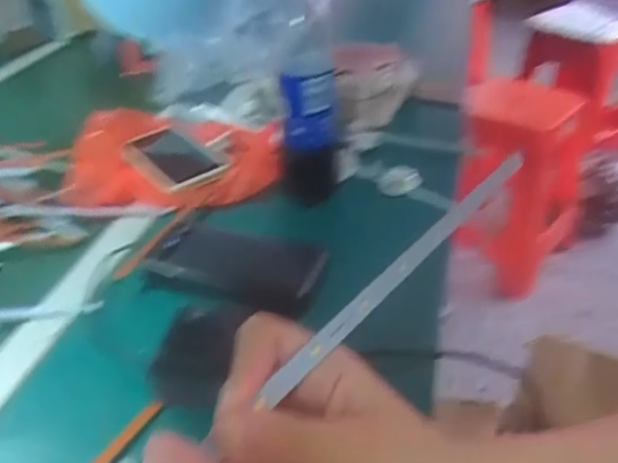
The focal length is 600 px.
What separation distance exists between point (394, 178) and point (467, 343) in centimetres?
85.4

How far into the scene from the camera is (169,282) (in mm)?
513

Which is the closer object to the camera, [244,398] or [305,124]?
[244,398]

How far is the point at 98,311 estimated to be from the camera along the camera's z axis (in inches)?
19.68

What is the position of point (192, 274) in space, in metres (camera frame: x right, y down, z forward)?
(-0.101, 0.037, 0.517)

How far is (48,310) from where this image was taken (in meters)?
0.510

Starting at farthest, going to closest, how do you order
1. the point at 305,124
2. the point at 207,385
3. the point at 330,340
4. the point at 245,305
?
the point at 305,124 > the point at 245,305 > the point at 207,385 > the point at 330,340

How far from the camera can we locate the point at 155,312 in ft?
1.633

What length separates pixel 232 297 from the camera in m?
0.503

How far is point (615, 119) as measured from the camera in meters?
1.763

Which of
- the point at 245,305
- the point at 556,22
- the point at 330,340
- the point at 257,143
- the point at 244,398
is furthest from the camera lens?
the point at 556,22

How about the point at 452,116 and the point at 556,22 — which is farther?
the point at 556,22

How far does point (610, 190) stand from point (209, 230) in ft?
4.409

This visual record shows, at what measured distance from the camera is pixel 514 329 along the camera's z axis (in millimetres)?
1441

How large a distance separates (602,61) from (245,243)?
137.4 cm

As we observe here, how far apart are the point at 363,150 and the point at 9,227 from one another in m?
0.381

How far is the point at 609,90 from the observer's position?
5.413 feet

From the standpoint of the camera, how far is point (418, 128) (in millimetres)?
783

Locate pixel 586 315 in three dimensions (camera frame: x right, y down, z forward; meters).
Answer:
(0.672, 0.203, 1.446)

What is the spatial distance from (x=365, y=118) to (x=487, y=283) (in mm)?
928

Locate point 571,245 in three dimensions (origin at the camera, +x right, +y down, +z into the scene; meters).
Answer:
(0.698, 0.036, 1.589)

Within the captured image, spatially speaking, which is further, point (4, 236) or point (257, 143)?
point (257, 143)

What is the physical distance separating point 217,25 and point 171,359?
59.7 centimetres
